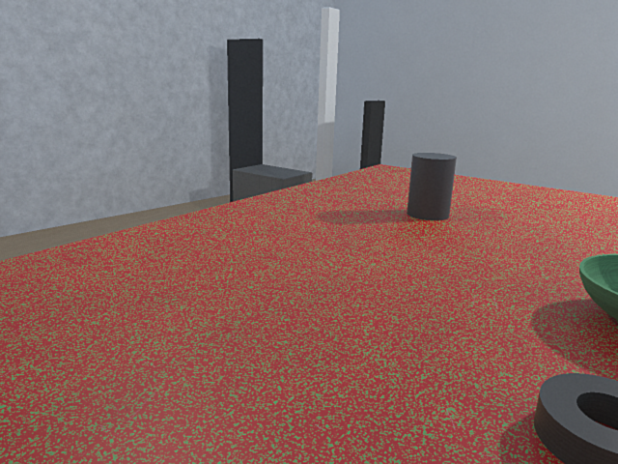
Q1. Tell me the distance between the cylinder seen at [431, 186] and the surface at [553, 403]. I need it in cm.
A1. 42.0

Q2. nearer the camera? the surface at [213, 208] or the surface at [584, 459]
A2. surface at [584, 459]

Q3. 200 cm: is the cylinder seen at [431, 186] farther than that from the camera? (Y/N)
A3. N

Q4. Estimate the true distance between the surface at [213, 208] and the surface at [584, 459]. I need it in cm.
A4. 54.7

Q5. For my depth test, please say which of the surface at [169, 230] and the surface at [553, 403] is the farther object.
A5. surface at [169, 230]

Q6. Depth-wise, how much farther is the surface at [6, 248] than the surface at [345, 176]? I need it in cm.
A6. 157.6

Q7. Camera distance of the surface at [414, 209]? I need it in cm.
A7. 66.8

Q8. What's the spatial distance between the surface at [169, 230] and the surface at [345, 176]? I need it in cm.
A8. 44.7

